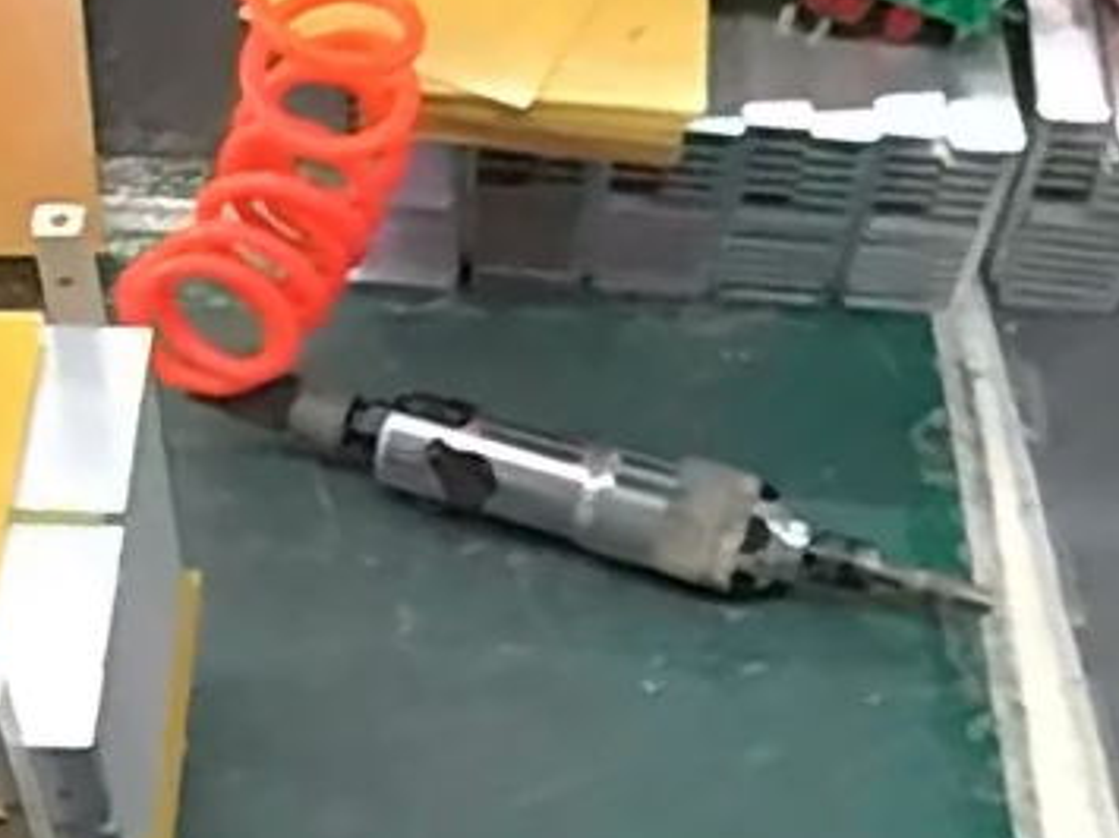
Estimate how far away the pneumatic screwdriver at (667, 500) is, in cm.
64.5
